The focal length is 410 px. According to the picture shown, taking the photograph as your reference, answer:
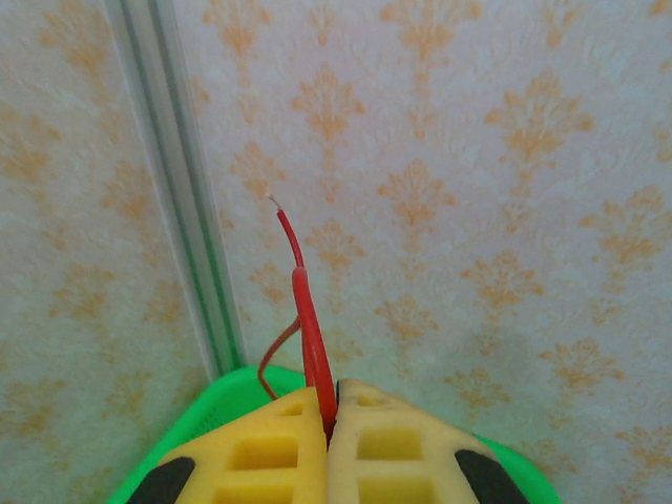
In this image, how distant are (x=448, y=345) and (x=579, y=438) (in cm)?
13.6

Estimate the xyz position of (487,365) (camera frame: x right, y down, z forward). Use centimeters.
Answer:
(13.8, 10.0, 36.3)

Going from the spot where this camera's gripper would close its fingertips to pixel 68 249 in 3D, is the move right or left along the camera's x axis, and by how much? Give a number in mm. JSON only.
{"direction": "left", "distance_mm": 204}

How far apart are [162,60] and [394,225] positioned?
0.746 feet

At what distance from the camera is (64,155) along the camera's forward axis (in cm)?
30.0

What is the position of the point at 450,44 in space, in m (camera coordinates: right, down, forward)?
(0.074, -0.128, 0.252)

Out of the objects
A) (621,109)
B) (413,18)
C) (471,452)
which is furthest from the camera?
(413,18)

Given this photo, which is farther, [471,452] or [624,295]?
[624,295]

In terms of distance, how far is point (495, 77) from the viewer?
0.250m

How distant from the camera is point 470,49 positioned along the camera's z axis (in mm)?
248

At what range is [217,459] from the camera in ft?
0.204

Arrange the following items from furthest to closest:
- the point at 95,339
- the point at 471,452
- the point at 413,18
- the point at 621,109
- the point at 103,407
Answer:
the point at 103,407, the point at 95,339, the point at 413,18, the point at 621,109, the point at 471,452

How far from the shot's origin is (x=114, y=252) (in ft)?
1.168

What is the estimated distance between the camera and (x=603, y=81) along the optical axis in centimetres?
22.8

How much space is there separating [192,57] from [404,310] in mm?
280

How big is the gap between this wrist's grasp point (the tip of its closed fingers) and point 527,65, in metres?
0.235

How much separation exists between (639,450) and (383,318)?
0.764 ft

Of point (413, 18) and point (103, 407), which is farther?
point (103, 407)

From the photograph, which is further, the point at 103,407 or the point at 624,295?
the point at 103,407

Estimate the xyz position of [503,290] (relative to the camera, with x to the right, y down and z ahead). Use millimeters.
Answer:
(134, 29, 320)

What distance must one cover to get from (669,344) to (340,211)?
25.6 centimetres

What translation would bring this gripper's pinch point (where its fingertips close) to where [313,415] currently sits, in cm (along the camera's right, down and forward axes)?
(-0.4, -0.5, -1.7)

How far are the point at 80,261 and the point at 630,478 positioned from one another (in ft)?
1.625

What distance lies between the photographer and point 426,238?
328mm

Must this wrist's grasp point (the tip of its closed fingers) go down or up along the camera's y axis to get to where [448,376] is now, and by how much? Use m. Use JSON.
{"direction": "down", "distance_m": 0.082}

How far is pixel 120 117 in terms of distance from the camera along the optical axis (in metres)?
0.333

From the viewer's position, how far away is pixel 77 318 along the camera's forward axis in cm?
33.6
